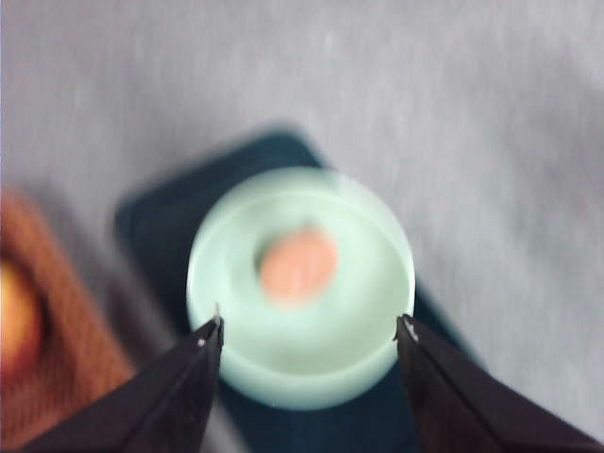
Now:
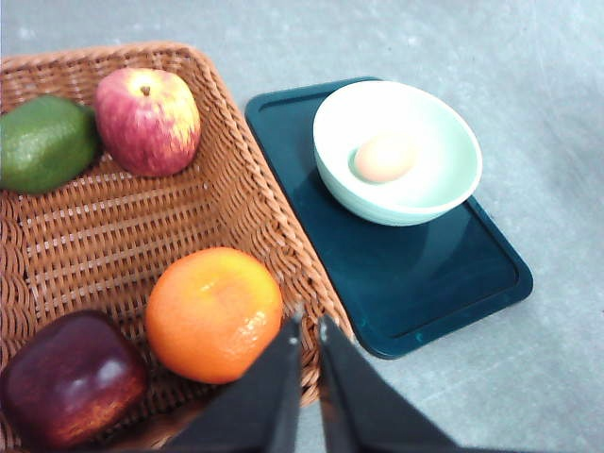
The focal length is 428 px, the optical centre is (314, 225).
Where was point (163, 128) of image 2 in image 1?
out of view
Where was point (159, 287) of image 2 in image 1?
out of view
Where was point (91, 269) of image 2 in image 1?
out of view
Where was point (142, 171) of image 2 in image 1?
out of view
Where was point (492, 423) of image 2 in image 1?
out of view
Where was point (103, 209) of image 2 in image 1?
out of view
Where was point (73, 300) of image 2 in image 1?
out of view
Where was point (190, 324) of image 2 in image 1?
out of view
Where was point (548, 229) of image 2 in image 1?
[510, 303]
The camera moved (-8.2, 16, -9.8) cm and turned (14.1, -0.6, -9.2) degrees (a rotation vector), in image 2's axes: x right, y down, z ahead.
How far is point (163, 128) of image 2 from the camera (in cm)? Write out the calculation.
In image 1: out of view, so can't triangulate
Depth ≈ 29.2 cm
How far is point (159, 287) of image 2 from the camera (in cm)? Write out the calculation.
In image 1: out of view, so can't triangulate
Depth ≈ 24.0 cm
